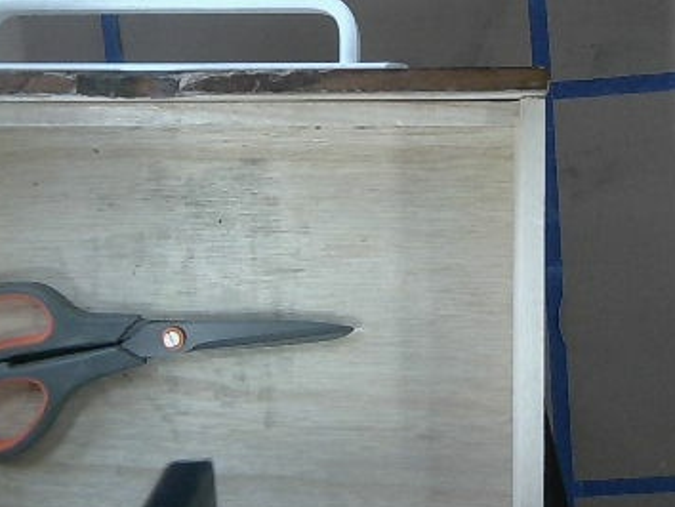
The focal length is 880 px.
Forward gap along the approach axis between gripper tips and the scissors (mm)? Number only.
233
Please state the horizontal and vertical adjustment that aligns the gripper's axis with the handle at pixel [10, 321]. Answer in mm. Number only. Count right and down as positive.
-197, 42
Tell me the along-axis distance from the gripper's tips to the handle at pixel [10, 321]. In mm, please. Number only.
240
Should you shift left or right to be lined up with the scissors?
left
